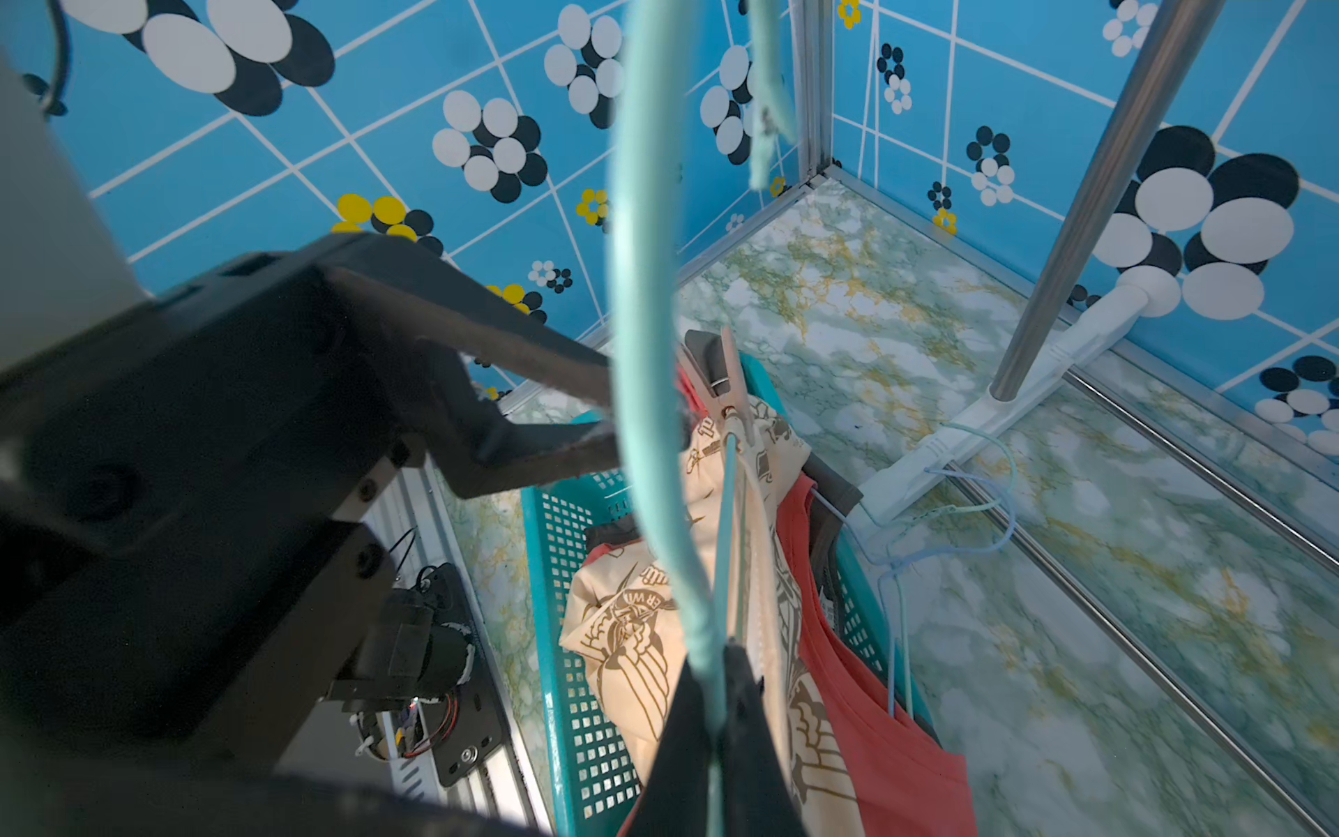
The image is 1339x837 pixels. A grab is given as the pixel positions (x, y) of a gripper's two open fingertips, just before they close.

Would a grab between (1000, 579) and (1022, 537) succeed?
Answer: No

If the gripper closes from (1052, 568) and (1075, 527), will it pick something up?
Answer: No

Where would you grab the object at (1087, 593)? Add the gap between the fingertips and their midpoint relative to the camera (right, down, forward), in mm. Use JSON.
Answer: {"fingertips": [[1048, 611], [1094, 581]], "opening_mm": 48, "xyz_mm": [322, 150, 401]}

